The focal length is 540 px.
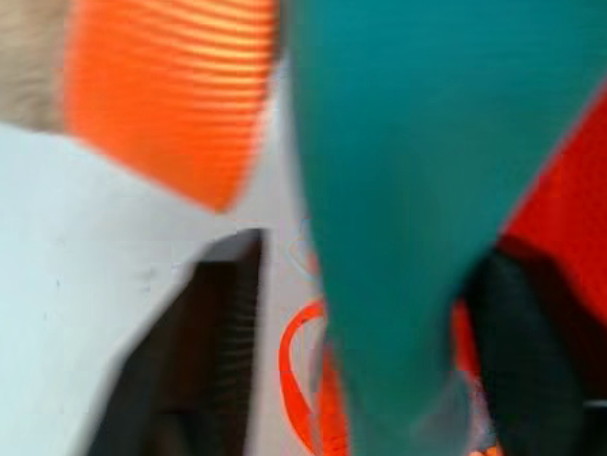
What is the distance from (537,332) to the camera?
0.068 m

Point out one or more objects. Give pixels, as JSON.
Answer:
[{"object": "teal strap", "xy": [417, 167]}]

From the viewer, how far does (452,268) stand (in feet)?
0.261

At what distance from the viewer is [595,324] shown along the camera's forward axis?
68 mm

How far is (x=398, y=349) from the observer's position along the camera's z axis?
0.084 metres

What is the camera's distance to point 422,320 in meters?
0.083

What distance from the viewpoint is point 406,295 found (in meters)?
0.079

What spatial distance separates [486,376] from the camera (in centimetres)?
7.9
